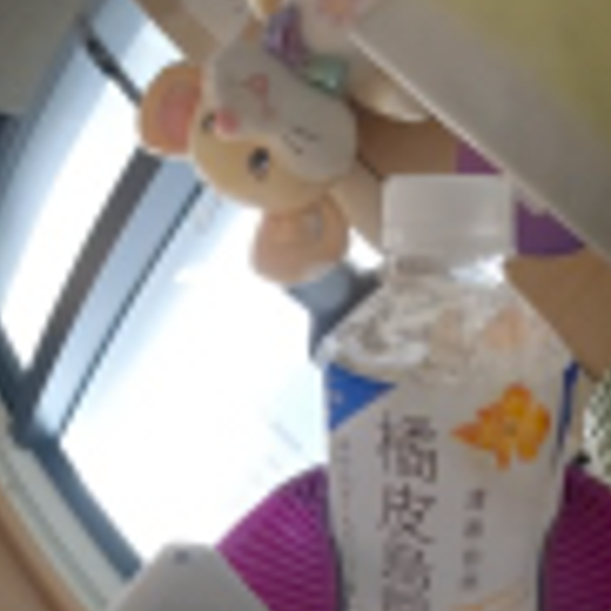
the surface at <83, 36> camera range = 53.2 in.
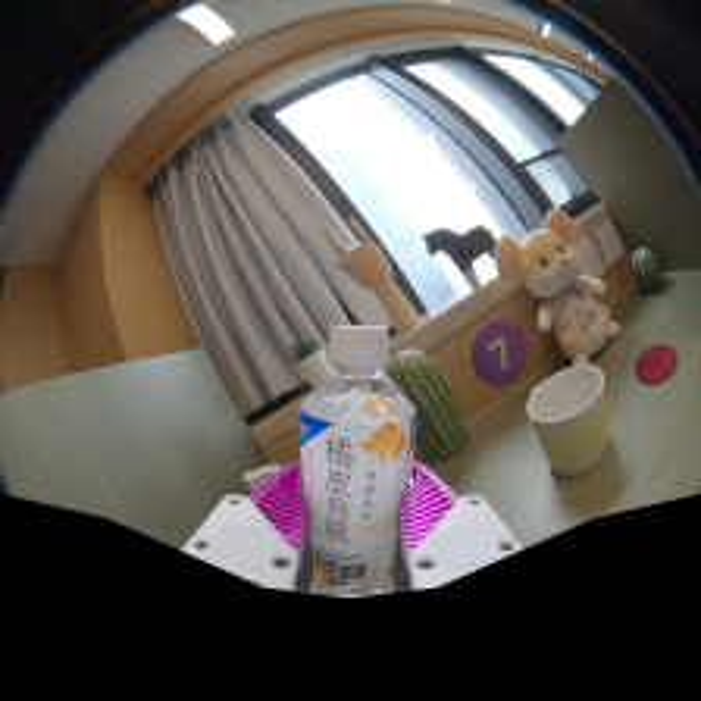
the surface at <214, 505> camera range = 13.1 in.
